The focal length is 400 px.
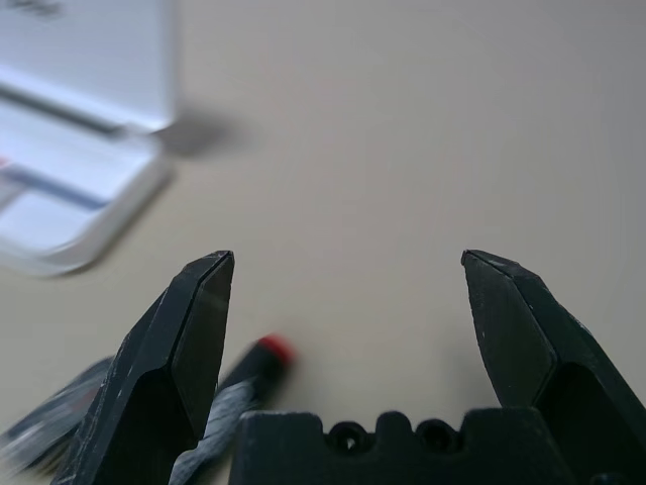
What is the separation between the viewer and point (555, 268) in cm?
20.3

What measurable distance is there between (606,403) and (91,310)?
0.581 feet

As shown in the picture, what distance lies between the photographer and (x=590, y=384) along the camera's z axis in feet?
0.238

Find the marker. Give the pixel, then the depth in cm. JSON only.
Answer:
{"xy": [247, 379], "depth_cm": 15.0}

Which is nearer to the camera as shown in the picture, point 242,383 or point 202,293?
point 202,293

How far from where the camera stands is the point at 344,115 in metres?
0.263

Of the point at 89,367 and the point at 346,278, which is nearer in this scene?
the point at 89,367

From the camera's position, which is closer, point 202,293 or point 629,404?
point 629,404

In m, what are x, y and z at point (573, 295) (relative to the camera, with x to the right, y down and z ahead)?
(0.126, 0.026, 0.194)

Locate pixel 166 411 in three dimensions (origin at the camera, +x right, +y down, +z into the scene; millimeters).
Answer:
(-32, 35, 83)

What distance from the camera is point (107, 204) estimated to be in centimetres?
19.9

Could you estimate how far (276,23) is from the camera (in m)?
0.332

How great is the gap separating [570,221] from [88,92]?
284 mm

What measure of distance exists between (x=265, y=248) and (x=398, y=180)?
0.293 ft

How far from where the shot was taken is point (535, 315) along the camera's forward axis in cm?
8.6

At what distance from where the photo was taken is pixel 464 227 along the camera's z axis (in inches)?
8.41

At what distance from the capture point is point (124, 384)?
7.4 cm

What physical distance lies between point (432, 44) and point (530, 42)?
0.342 ft
